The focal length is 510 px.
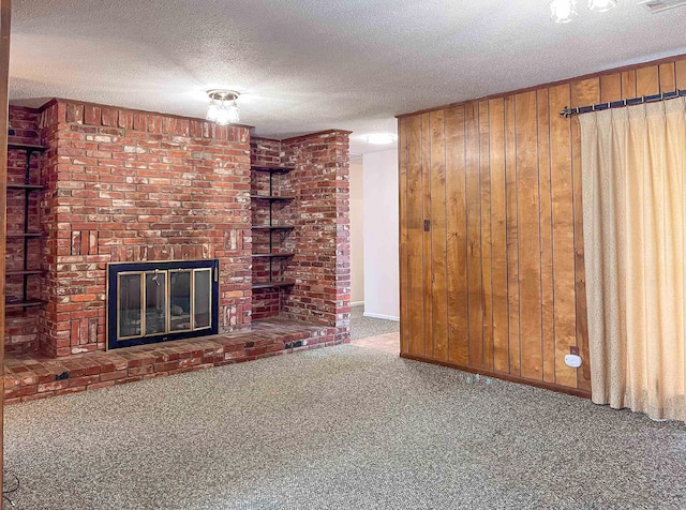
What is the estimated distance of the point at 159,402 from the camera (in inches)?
136

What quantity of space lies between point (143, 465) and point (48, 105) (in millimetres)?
3204

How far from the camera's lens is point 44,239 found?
436 centimetres

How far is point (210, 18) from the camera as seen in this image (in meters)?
2.54

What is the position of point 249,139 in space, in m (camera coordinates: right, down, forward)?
(-0.97, -1.19, 5.21)

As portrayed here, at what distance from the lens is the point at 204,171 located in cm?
484

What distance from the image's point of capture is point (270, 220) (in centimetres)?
599

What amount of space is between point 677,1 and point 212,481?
10.2 feet

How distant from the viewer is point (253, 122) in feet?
16.2

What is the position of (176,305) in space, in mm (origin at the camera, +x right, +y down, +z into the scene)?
(-1538, 470, 4664)

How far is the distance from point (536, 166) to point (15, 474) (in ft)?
12.1

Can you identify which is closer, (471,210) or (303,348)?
(471,210)

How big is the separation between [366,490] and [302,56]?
2423mm

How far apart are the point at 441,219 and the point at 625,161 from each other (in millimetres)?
1513

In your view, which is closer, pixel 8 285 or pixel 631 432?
pixel 631 432

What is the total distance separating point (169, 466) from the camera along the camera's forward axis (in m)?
2.46

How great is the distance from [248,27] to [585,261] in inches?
102

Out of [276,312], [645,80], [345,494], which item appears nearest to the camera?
[345,494]

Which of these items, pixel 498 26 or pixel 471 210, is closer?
pixel 498 26

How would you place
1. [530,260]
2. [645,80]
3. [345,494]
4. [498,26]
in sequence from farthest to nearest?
[530,260]
[645,80]
[498,26]
[345,494]

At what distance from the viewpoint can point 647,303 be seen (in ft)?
10.3

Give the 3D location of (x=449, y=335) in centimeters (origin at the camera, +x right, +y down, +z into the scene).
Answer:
(91, 69, 432)

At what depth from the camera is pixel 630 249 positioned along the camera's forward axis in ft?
10.6
